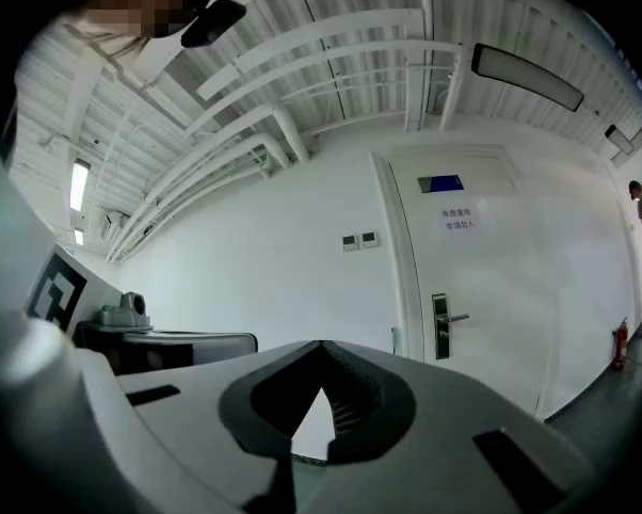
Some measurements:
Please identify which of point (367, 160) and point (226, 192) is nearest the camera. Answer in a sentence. That's point (367, 160).
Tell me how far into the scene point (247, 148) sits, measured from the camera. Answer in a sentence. The camera is 96.9 cm from point (247, 148).
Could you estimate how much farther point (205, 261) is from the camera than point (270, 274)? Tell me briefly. Roughly 24.5 cm farther from the camera.
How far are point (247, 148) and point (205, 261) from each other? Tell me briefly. Estimated: 101.6 cm.
